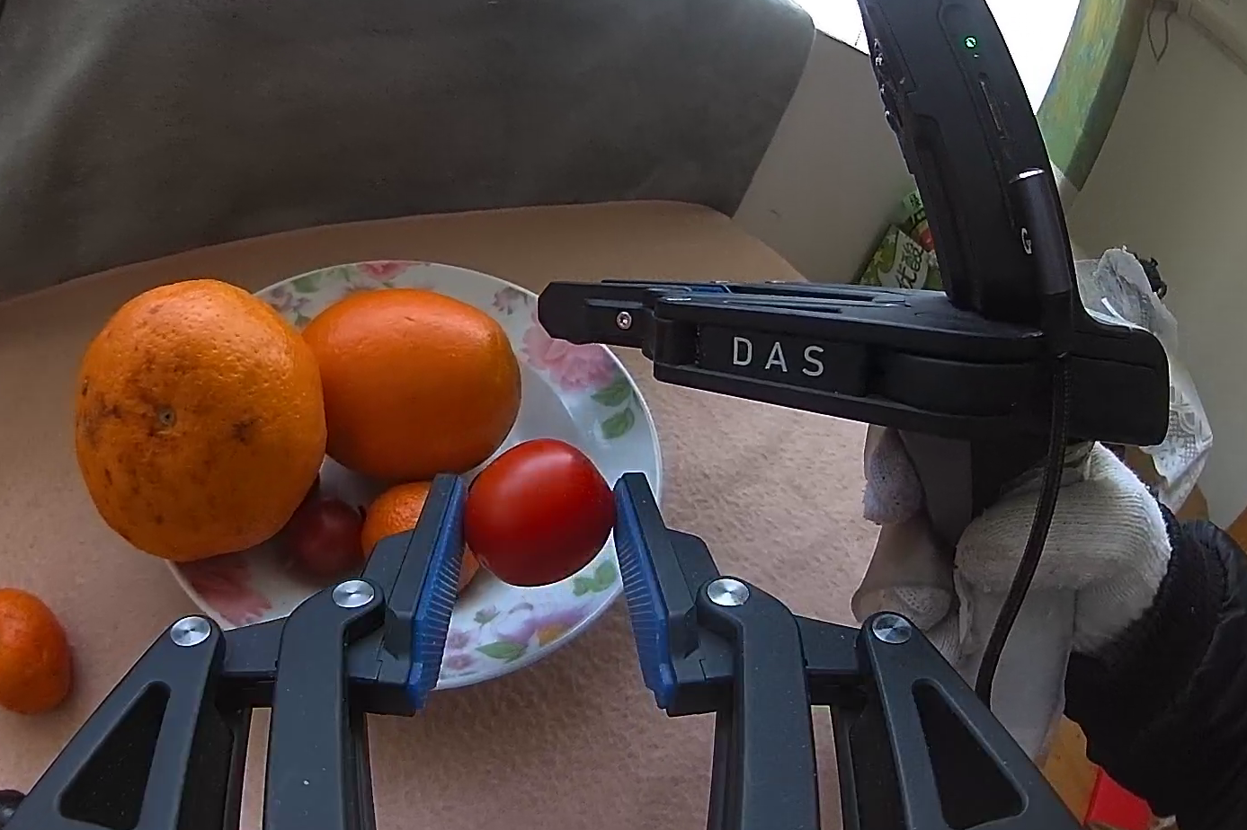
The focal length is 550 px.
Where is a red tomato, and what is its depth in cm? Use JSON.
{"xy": [538, 509], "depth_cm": 10.4}
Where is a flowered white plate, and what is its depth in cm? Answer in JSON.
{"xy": [578, 395], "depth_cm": 21.6}
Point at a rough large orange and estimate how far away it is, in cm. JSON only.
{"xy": [199, 392], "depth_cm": 10.4}
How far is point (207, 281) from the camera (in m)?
0.122
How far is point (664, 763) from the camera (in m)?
0.128
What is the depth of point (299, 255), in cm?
25.7
